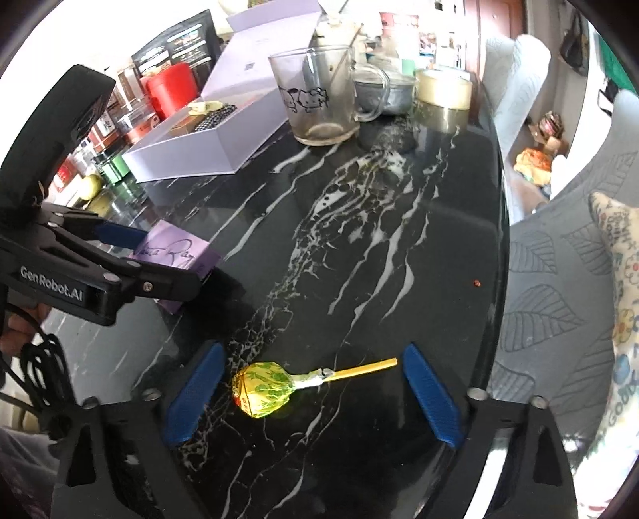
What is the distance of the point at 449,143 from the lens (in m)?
0.22

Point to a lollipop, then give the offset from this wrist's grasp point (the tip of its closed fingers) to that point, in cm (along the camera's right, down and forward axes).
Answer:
(267, 389), offset (-2.1, 1.4, -3.3)

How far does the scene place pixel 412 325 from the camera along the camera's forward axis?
125 mm

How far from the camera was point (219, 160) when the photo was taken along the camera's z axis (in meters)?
0.23

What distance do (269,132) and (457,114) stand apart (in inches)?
11.34

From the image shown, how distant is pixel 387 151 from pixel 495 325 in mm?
192

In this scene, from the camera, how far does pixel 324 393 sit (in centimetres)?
11.4

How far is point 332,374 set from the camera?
0.345ft

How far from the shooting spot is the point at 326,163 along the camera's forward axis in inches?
8.76

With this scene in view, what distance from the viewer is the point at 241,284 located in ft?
0.52

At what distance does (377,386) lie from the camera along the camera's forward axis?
0.365 feet

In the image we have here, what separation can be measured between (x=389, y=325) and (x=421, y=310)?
0.071ft

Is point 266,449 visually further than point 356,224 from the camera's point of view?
No

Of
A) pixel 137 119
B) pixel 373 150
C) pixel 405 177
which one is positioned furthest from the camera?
pixel 137 119

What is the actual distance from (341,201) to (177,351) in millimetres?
163

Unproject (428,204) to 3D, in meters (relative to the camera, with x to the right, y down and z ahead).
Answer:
(0.089, -0.053, 0.173)

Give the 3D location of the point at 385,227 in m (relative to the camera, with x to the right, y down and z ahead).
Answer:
(0.050, -0.032, 0.166)

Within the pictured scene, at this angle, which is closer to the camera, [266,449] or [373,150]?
[266,449]
